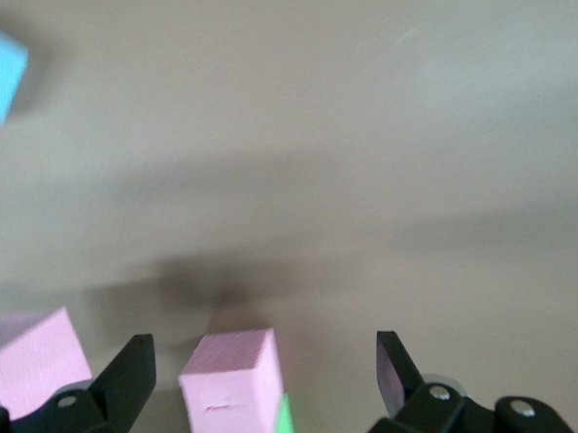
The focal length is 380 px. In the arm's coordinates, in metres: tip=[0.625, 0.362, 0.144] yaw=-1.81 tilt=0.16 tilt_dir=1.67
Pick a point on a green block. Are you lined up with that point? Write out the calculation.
Green block: pixel (285, 419)
Spot straight below the gripper: (301, 247)
Error right in the image ≈ -0.015 m
Error up in the image ≈ -0.151 m
Image right, in the arm's axes = (cos(yaw), sin(yaw)) = (cos(-1.81), sin(-1.81)) = (-0.237, -0.972)
Image up, in the arm's axes = (-sin(yaw), cos(yaw)) = (0.972, -0.237)
Move = error right × image right + error up × image up = -0.015 × (-0.237, -0.972) + (-0.151) × (0.972, -0.237) = (-0.143, 0.050) m
New position = tip + move = (0.625, 0.362) + (-0.143, 0.050) = (0.482, 0.412) m
Length of the move = √((-0.143)² + 0.050²) = 0.151 m
Lined up (within 0.02 m)? 0.151 ≥ 0.02, so no
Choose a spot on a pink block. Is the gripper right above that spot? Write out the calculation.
Pink block: pixel (34, 356)
Spot straight below the gripper: (301, 247)
Error right in the image ≈ -0.184 m
Error up in the image ≈ -0.063 m
Image right, in the arm's axes = (cos(yaw), sin(yaw)) = (cos(-1.81), sin(-1.81)) = (-0.237, -0.972)
Image up, in the arm's axes = (-sin(yaw), cos(yaw)) = (0.972, -0.237)
Move = error right × image right + error up × image up = -0.184 × (-0.237, -0.972) + (-0.063) × (0.972, -0.237) = (-0.018, 0.194) m
New position = tip + move = (0.625, 0.362) + (-0.018, 0.194) = (0.607, 0.556) m
Length of the move = √((-0.018)² + 0.194²) = 0.195 m
Lined up (within 0.02 m)? 0.195 ≥ 0.02, so no
